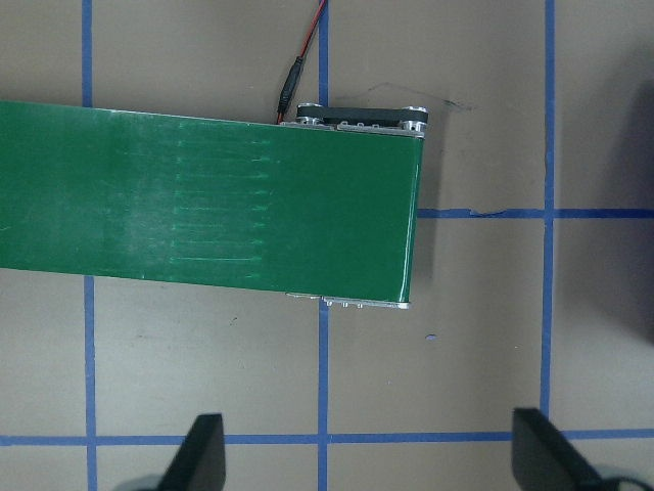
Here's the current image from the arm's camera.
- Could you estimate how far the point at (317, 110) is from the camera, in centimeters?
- 44.4 centimeters.
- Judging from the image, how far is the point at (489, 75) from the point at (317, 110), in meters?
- 0.193 meters.
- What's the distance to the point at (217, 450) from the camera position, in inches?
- 5.4 inches.
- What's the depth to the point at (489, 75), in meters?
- 0.494 meters.
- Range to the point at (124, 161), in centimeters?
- 42.4 centimeters.
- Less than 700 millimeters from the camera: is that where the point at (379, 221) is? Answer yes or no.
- Yes.
